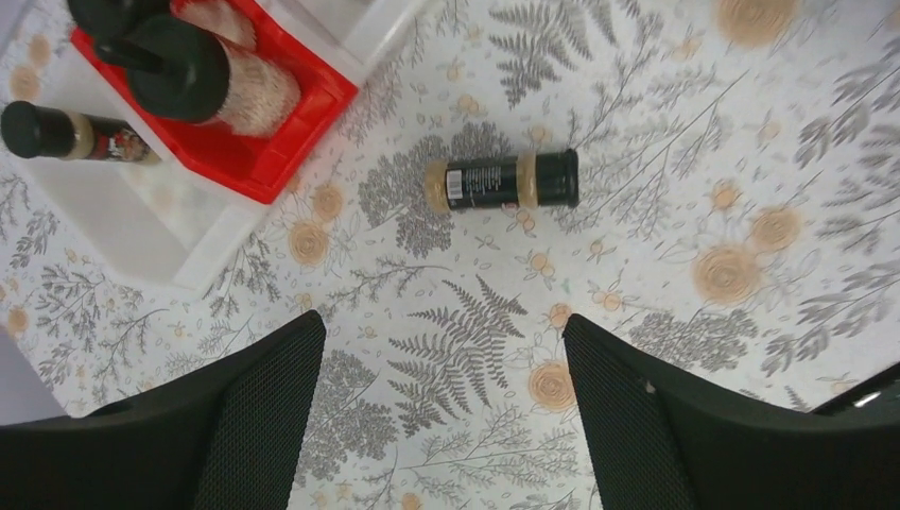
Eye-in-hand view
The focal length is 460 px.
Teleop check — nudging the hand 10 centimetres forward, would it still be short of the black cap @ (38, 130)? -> yes
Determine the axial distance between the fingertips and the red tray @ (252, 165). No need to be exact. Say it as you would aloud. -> twenty-one centimetres
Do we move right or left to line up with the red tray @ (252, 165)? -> left
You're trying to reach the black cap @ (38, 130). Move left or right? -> left
